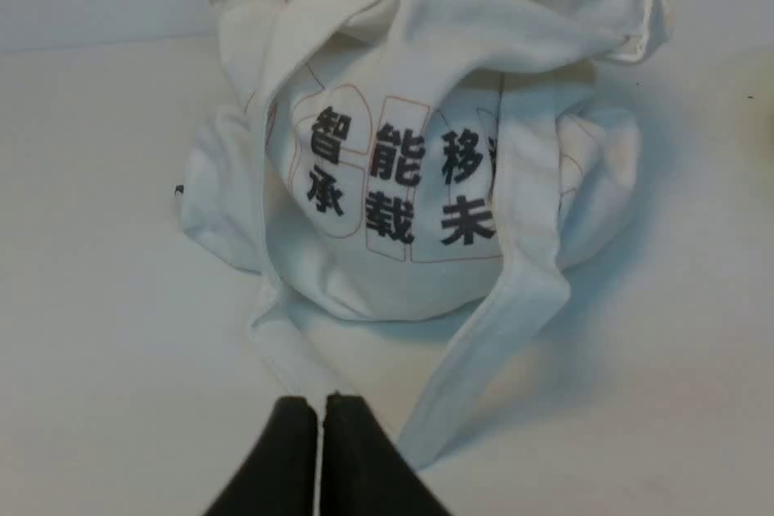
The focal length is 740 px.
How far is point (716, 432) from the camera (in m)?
0.283
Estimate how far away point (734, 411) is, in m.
0.289
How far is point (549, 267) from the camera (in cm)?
24.5
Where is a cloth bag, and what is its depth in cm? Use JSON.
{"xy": [405, 160], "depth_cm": 24.3}
